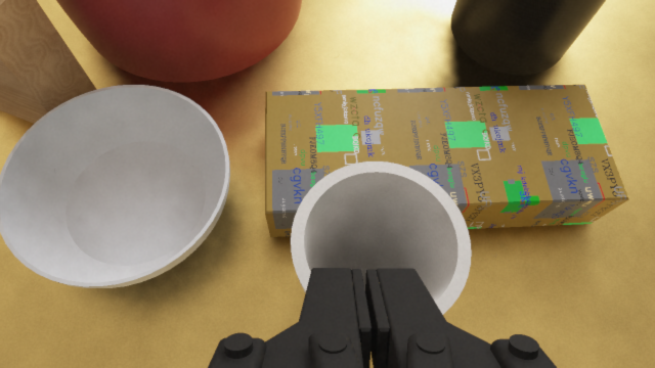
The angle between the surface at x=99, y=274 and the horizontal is 51 degrees.
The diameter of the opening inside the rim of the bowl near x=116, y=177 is 9.4 cm.
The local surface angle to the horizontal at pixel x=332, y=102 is 0 degrees.
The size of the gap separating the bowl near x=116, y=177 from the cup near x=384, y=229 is 4.5 cm.
